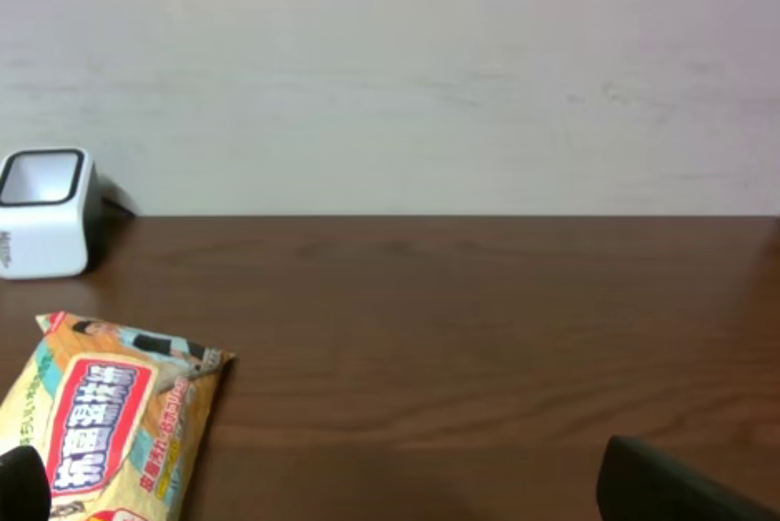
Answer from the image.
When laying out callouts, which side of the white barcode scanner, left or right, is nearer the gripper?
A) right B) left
A) right
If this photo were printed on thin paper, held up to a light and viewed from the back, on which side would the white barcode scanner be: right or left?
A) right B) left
A) right
